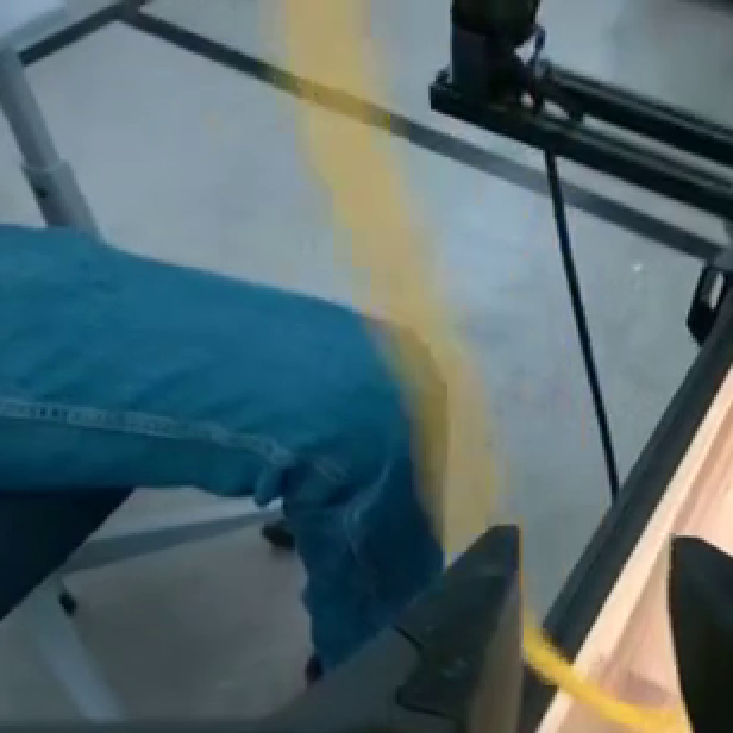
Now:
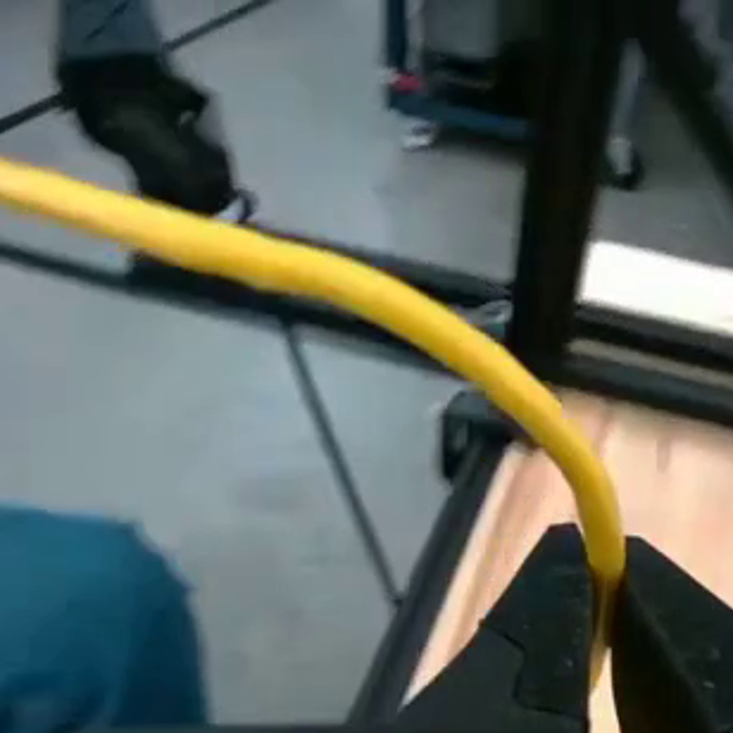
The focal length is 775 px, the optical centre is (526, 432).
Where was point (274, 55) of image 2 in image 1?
out of view
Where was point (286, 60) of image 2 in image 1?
out of view
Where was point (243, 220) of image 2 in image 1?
[535, 56]
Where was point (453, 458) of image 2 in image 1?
[707, 312]
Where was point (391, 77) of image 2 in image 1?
out of view
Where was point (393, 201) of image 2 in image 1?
[621, 47]
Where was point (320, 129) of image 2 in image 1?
out of view
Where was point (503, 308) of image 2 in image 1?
out of view
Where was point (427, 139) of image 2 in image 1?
out of view
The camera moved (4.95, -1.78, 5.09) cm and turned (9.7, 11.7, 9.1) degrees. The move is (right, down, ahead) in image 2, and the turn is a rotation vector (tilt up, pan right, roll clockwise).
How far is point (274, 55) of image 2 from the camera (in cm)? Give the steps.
In image 1: out of view, so can't triangulate
Depth ≈ 286.3 cm
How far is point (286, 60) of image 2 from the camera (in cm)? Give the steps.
In image 1: out of view, so can't triangulate
Depth ≈ 285.6 cm
